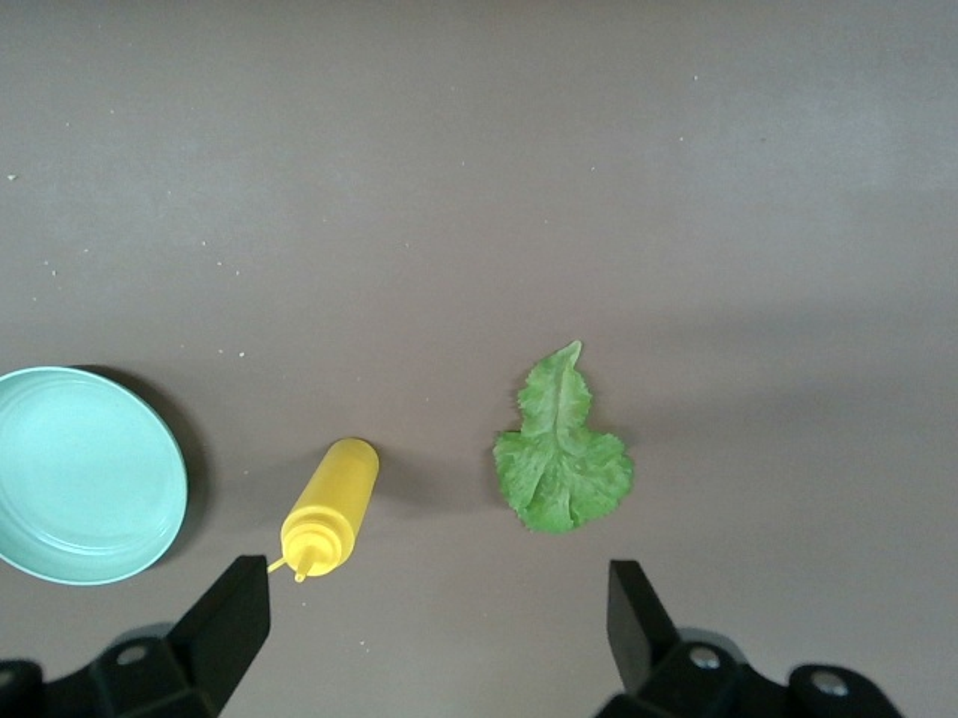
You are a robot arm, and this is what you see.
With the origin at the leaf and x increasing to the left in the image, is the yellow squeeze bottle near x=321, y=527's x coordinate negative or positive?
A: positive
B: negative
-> A
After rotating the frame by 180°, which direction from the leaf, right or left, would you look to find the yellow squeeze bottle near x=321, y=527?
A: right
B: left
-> A
